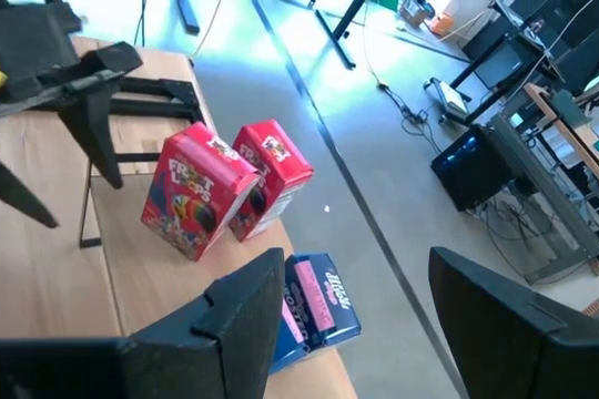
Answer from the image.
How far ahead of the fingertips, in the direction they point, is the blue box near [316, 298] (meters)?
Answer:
about 0.132 meters
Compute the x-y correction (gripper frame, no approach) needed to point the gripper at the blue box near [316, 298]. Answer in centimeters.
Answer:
left 1.9 centimeters, down 11.0 centimeters
